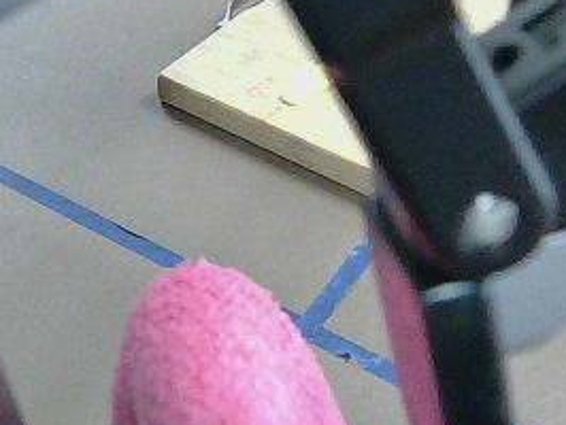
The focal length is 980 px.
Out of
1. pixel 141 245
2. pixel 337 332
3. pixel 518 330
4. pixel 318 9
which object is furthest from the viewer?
pixel 141 245

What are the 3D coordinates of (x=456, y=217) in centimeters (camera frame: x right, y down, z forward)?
(1.5, 0.0, 8.9)

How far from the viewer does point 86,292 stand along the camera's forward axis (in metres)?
0.41

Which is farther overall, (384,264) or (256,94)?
(256,94)

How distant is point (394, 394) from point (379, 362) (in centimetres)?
1.6

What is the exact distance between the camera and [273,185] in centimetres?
47.2

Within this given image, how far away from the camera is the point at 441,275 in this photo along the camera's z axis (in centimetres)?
9.6

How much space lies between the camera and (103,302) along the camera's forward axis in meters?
0.41

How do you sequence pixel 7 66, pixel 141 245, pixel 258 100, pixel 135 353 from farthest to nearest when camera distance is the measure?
pixel 7 66
pixel 258 100
pixel 141 245
pixel 135 353

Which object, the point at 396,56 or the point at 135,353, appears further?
the point at 135,353

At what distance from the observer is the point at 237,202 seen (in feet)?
1.51

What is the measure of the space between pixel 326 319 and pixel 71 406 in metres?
0.11

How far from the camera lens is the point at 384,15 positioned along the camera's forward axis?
0.08m

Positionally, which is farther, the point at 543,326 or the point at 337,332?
the point at 337,332

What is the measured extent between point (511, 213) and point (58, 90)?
0.45 m

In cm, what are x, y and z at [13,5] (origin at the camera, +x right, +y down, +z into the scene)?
(-2.3, -1.7, 8.1)

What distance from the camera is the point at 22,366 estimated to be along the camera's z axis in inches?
15.14

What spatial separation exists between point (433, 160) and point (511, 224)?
0.41 inches

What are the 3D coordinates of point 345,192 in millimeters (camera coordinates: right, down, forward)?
(30, -10, 471)

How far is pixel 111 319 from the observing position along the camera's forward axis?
1.328 feet

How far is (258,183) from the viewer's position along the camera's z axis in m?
0.47

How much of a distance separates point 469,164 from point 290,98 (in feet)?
1.36
